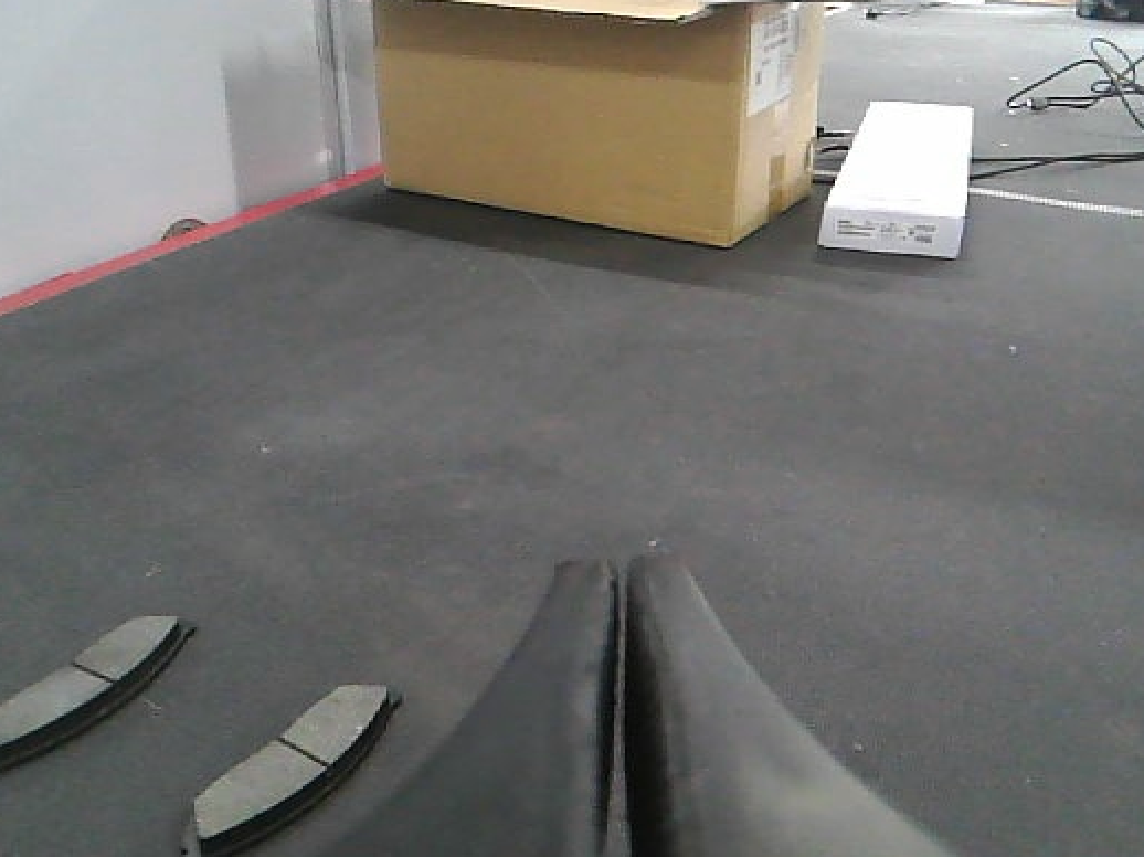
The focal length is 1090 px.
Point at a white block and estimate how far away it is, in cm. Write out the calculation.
Pixel: (897, 199)
Edges: (840, 172), (966, 183)
Apparent size = sqrt((966 - 840)^2 + (183 - 172)^2) = 126 px
Real size ≈ 13.5 cm
Depth = focal length * real size / apparent size = 1090 * 13.5 / 126 = 116.8 cm
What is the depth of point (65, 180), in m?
1.052
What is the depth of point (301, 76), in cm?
133.3
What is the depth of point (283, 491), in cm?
69.3
